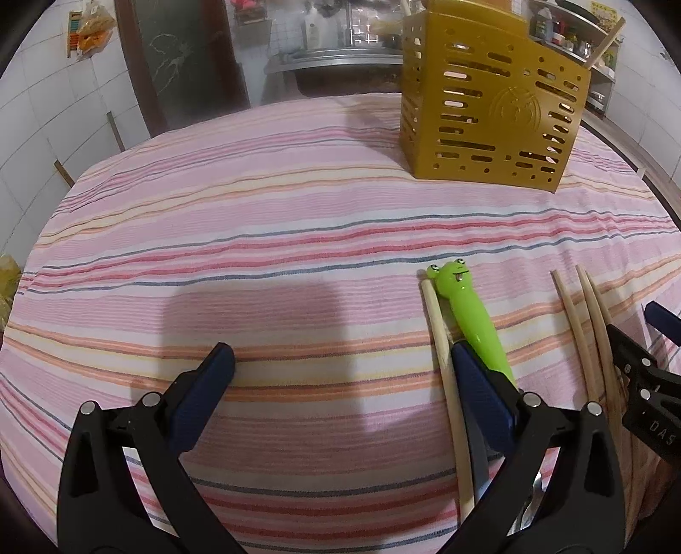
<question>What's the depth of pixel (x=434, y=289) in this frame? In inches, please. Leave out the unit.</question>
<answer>5.0</answer>
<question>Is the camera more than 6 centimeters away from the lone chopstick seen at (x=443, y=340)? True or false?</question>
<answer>True</answer>
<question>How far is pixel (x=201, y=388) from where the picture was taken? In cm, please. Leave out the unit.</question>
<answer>7.7</answer>
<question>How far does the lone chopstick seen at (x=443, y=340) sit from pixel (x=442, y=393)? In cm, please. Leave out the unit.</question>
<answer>2.4</answer>
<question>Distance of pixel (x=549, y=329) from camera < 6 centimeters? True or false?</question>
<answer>False</answer>
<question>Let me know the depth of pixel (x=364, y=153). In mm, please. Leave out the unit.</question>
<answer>209</answer>
